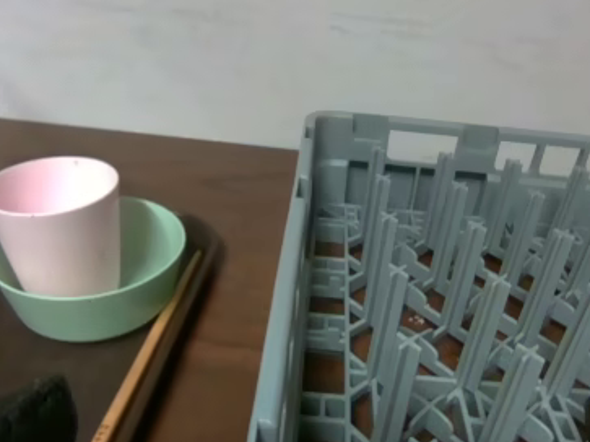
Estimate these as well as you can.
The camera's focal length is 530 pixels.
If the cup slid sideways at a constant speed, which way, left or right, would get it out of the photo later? right
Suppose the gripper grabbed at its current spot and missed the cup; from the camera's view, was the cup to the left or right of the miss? left
